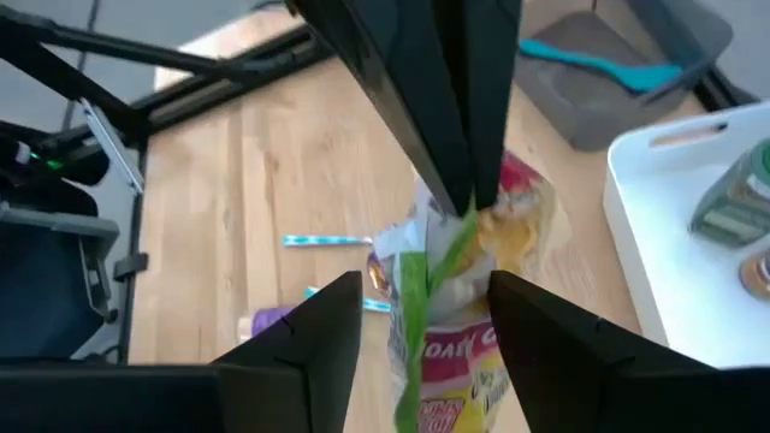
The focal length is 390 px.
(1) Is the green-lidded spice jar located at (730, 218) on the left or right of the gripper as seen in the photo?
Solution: right
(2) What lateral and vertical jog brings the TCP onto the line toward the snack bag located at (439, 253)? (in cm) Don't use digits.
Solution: right: zero centimetres, then up: two centimetres
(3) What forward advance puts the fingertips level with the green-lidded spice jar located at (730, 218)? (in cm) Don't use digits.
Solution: eighteen centimetres
